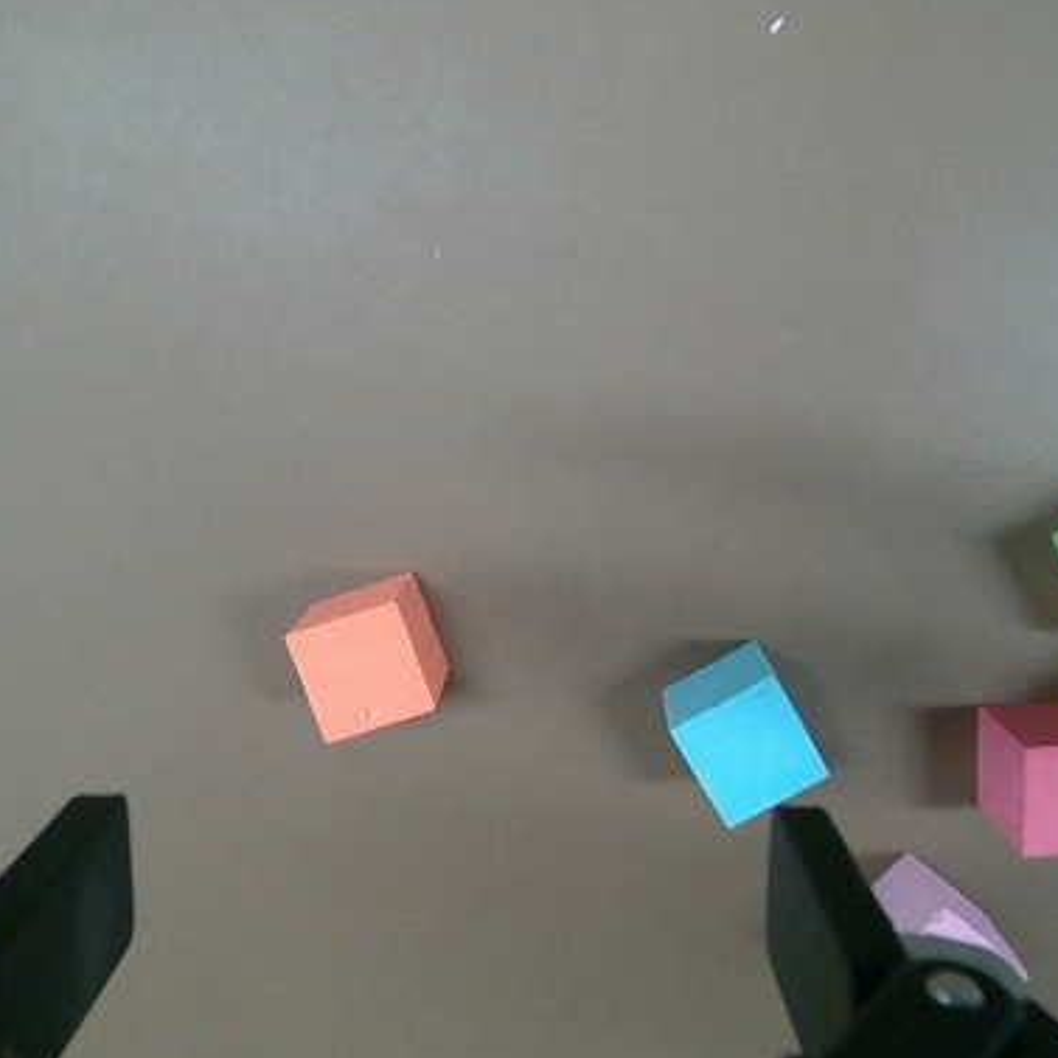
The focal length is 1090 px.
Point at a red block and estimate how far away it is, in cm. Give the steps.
Location: (371, 660)
Opposite edges: (301, 680), (437, 635)
Apparent size = sqrt((437 - 301)**2 + (680 - 635)**2) = 143 px
Actual size ~ 7.4 cm
Depth = focal length * actual size / apparent size = 1090 * 7.4 / 143 = 56.4 cm
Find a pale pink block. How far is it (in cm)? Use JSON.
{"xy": [924, 907], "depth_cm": 57.0}
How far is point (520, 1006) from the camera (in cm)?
63.2
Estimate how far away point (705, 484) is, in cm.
58.6
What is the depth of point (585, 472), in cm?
58.6
